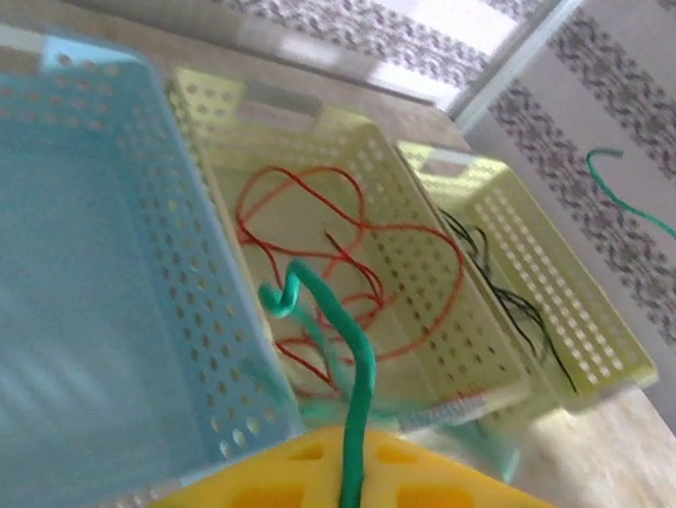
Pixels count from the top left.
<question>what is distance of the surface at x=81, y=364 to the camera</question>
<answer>29.8 centimetres</answer>
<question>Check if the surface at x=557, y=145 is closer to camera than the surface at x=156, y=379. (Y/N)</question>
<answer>N</answer>
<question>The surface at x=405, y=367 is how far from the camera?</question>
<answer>44.5 centimetres</answer>
